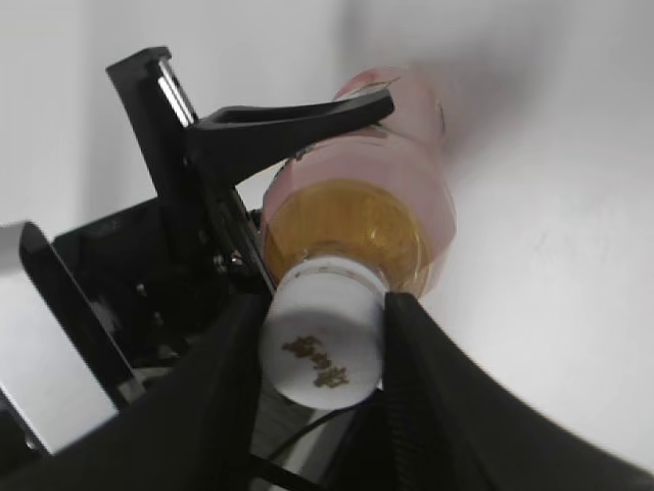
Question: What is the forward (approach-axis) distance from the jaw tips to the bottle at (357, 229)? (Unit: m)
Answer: 0.035

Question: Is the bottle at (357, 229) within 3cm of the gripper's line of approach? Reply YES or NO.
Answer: YES

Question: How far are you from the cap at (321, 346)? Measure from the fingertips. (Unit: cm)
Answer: 0.5

